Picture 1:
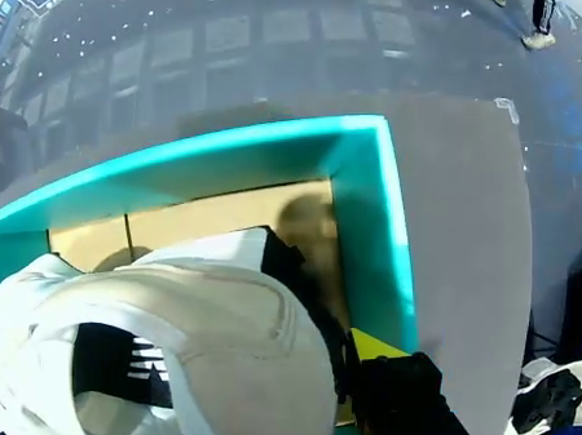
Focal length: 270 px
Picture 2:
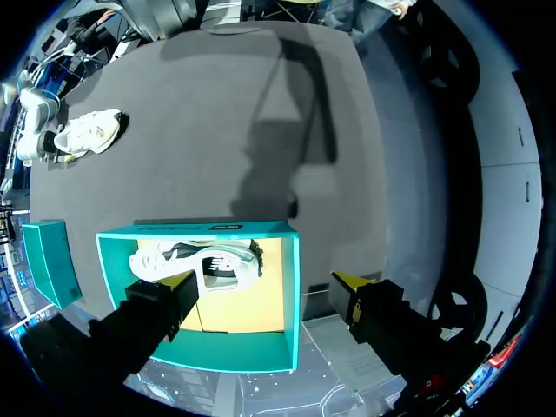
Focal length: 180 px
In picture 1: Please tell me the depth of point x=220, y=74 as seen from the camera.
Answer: ~264 mm
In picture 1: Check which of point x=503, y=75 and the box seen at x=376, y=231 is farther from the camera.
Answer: point x=503, y=75
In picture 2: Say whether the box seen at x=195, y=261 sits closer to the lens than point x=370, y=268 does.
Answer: yes
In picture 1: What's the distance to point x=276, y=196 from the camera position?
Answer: ~253 mm
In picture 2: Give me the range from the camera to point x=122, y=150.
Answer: ~349 mm
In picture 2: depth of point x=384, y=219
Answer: ~408 mm
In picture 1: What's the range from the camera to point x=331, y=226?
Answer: ~255 mm
